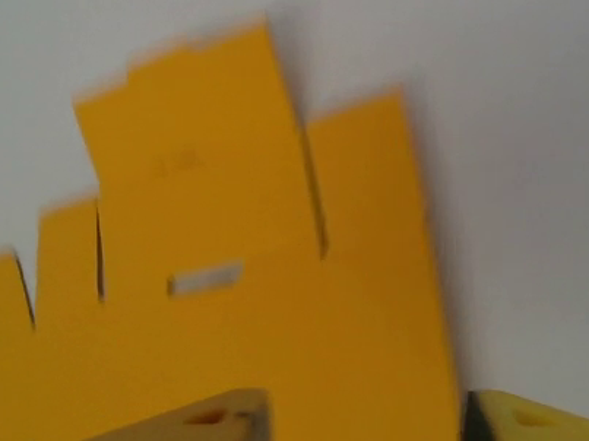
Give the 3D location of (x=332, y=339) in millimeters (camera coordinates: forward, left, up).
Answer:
(191, -13, -40)

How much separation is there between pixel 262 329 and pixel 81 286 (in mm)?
93

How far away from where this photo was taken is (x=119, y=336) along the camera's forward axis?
0.783 feet

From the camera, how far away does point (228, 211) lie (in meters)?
0.22

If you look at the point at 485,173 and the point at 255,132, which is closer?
the point at 485,173

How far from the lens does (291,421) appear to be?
193mm

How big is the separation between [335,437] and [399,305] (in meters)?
0.05

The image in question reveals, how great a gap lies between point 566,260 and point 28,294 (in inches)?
8.95

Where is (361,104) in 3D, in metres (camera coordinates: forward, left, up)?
(0.201, -0.024, 0.041)

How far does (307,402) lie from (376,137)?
0.09 m

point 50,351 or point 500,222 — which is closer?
point 500,222

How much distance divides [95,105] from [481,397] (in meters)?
0.22

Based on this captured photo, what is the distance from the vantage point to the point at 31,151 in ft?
0.94

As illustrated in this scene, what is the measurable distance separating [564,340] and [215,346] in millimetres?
121

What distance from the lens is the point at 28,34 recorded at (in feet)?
1.00

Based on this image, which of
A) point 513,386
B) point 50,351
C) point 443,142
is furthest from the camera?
point 50,351

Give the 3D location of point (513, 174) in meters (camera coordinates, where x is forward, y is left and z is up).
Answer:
(0.170, -0.068, 0.014)

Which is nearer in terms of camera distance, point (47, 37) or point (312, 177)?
point (312, 177)

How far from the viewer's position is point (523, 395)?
15.9 cm

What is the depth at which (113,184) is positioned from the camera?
0.26 meters

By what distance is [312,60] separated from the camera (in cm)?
21.6

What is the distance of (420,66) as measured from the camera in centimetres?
19.3

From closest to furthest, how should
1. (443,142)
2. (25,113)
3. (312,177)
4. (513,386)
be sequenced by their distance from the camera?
(513,386) < (443,142) < (312,177) < (25,113)
